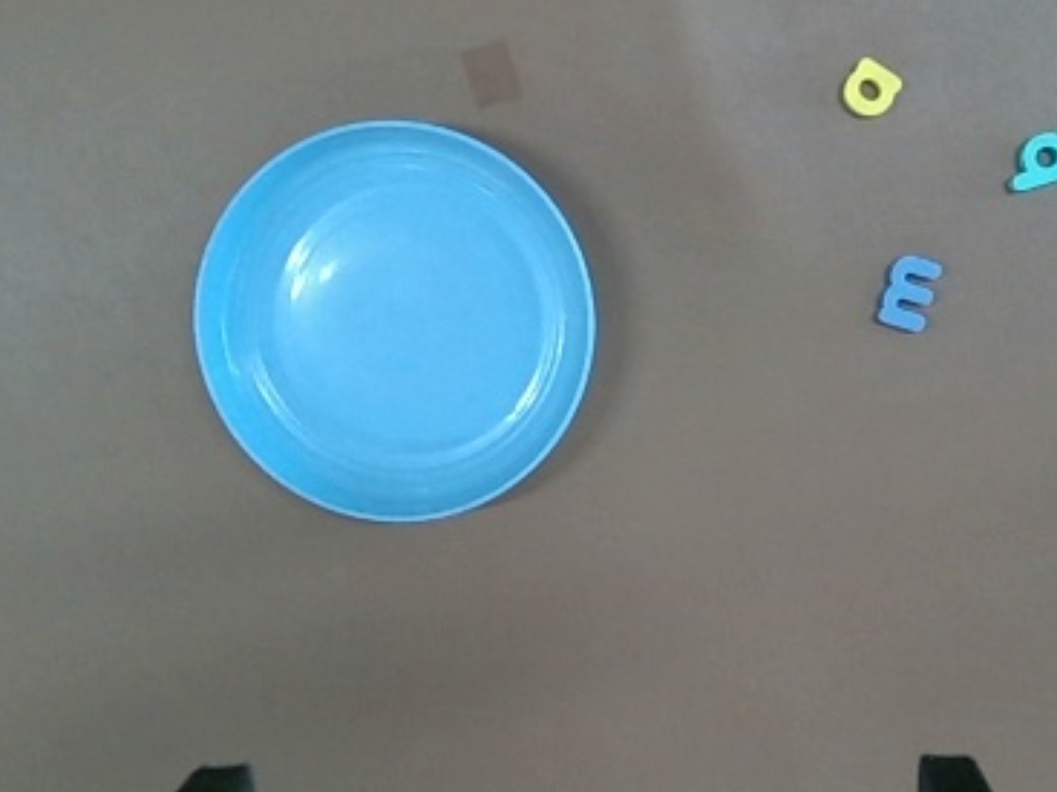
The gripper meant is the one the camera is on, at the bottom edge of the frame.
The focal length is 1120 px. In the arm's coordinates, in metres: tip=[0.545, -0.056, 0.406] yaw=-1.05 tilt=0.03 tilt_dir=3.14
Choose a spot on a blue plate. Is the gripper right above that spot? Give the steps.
Blue plate: pixel (396, 303)
Where the gripper would land: (656, 386)
Gap right in the picture ≈ -0.131 m
Gap up in the picture ≈ 0.045 m
Picture right, in the arm's axes = (cos(yaw), sin(yaw)) = (cos(-1.05), sin(-1.05)) = (0.498, -0.867)
Picture up, in the arm's axes = (-sin(yaw), cos(yaw)) = (0.867, 0.498)
Move = gap right × picture right + gap up × picture up = -0.131 × (0.498, -0.867) + 0.045 × (0.867, 0.498) = (-0.026, 0.136) m
Target = tip + move = (0.545, -0.056) + (-0.026, 0.136) = (0.519, 0.080) m
Length of the move = √((-0.026)² + 0.136²) = 0.138 m
Lined up (within 0.02 m)? 0.138 ≥ 0.02, so no
